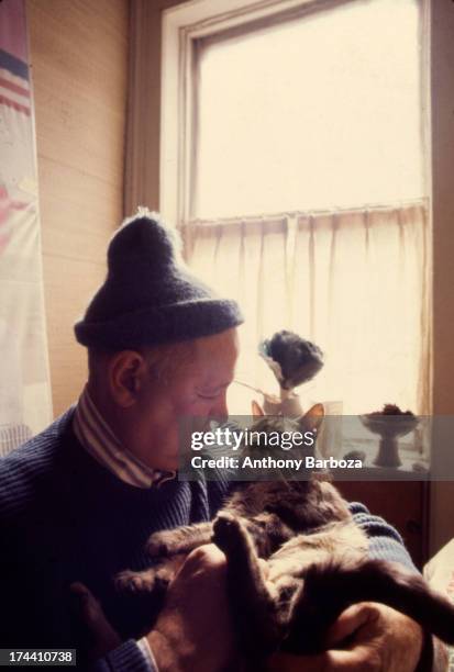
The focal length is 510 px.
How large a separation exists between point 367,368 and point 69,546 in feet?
4.34

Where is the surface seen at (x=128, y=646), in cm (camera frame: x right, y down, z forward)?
(-9, 27, 44)

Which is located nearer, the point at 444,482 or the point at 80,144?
the point at 444,482

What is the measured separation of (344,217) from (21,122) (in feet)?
3.54

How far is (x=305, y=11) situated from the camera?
1.89 m

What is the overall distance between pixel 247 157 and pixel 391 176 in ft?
1.86

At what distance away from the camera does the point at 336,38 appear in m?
1.85

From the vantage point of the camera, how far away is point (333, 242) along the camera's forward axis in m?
1.76

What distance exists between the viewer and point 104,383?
61 centimetres

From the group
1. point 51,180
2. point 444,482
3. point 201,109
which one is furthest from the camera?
point 201,109

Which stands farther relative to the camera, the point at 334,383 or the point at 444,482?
the point at 334,383

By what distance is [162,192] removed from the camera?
6.65 ft

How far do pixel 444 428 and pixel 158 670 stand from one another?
1.24 m

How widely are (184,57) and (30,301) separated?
1.27 metres

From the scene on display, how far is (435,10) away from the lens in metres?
1.56

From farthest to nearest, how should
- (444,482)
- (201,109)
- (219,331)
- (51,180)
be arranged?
(201,109) → (51,180) → (444,482) → (219,331)

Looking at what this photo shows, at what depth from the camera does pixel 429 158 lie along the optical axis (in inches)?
62.9

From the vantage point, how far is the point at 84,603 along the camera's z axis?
50cm

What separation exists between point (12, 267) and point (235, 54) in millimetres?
1277

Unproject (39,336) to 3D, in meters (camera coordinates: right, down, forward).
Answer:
(-0.58, 0.00, 1.56)

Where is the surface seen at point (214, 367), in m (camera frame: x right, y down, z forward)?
(-0.01, 0.04, 0.59)

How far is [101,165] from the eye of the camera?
196 cm
